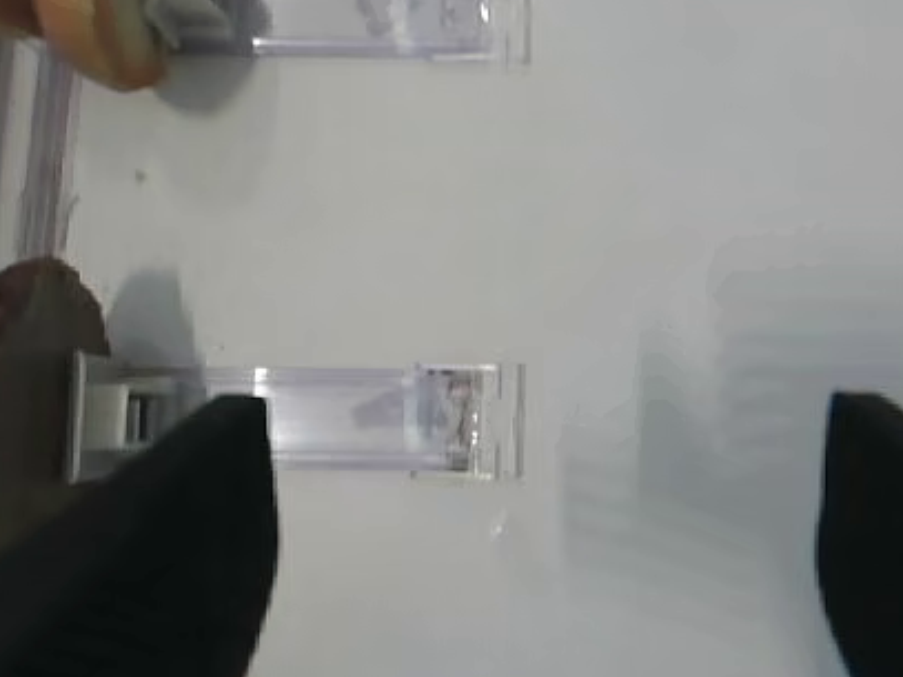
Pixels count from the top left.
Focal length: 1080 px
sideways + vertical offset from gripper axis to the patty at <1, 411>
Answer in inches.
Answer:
Move the gripper 5.8 in to the left and 3.2 in down.
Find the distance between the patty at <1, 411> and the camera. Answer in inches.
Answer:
Roughly 11.6 in.
